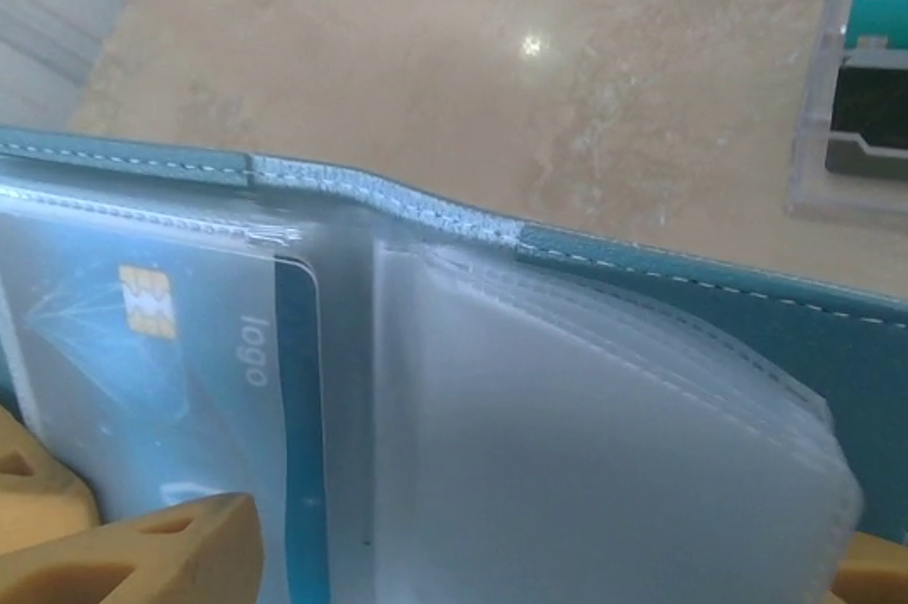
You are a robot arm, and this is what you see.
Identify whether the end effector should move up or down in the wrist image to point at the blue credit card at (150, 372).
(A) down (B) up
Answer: B
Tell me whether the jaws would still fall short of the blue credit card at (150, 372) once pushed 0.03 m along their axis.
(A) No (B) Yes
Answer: A
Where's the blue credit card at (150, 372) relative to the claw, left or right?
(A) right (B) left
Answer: B
